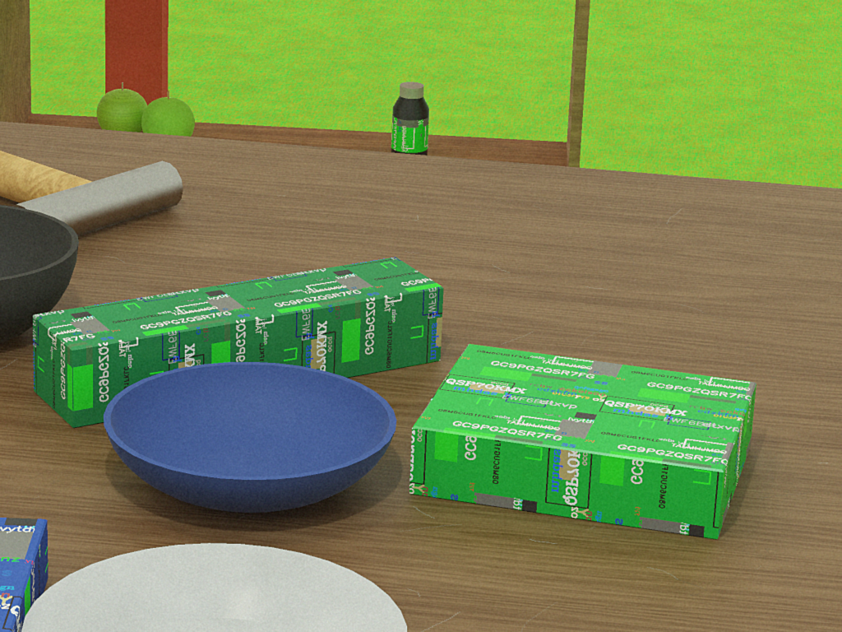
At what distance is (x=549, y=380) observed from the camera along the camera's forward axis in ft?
3.846

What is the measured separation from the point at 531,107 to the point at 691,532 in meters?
3.311

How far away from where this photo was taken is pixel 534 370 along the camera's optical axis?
1.182 meters

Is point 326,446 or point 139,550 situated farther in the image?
point 326,446

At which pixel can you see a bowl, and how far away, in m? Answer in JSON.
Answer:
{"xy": [249, 434], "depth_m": 1.169}

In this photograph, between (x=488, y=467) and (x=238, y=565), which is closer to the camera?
(x=238, y=565)

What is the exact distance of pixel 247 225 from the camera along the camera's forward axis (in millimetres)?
1451

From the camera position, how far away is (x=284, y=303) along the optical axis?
123.0 cm

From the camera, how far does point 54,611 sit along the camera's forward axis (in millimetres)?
981

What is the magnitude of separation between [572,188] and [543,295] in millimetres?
181

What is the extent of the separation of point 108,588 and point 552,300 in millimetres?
418

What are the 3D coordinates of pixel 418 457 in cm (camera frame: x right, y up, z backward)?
(-0.1, -6.1, -112.3)

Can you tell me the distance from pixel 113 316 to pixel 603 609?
0.298m

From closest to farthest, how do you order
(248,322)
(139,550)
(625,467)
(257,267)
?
(139,550)
(625,467)
(248,322)
(257,267)

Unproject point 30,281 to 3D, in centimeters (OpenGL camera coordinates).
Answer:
(-18.7, 1.7, -123.3)

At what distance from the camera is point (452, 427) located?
111.9 cm

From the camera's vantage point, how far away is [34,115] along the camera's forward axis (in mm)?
3332

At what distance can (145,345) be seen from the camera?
3.890 ft
